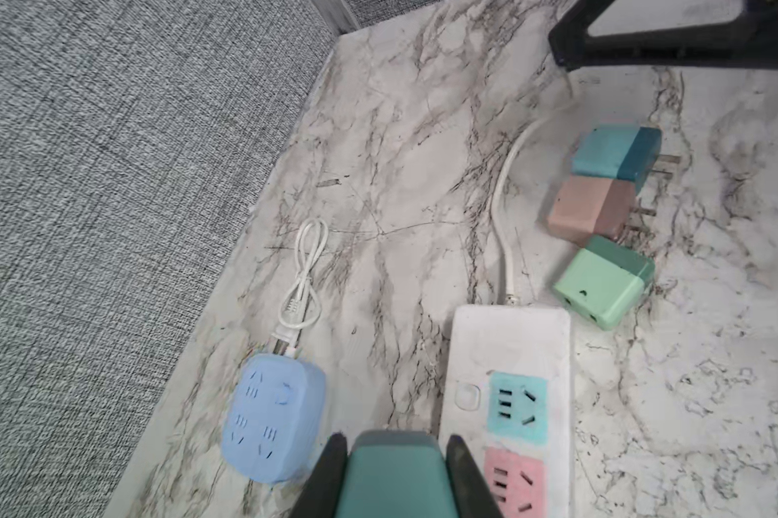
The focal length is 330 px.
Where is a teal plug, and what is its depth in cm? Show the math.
Pixel: (619, 150)
Edge pixels: (609, 178), (624, 125)
Size in pixels = sqrt((624 - 609)**2 + (178 - 125)**2) = 55 px
Real size ~ 4.0 cm
Depth = focal length * real size / size in pixels = 330 * 4.0 / 55 = 24.0 cm
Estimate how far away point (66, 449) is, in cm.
40.5
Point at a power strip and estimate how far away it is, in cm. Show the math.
Pixel: (506, 407)
Edge pixels: (440, 428), (571, 430)
Size in pixels = sqrt((571 - 440)**2 + (430 - 428)**2) = 131 px
Real size ~ 7.4 cm
Depth = focal length * real size / size in pixels = 330 * 7.4 / 131 = 18.6 cm
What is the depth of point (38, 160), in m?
0.357
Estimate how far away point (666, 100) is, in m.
0.256
